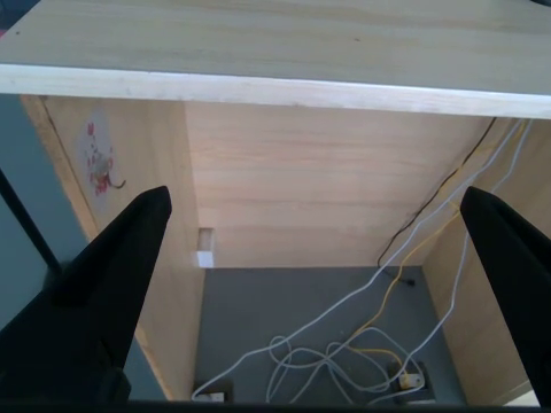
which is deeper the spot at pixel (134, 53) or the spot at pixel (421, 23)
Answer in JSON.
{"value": "spot at pixel (421, 23)"}

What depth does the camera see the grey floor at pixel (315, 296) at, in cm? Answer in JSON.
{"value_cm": 120.8}

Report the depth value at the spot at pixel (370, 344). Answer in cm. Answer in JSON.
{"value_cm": 112.4}

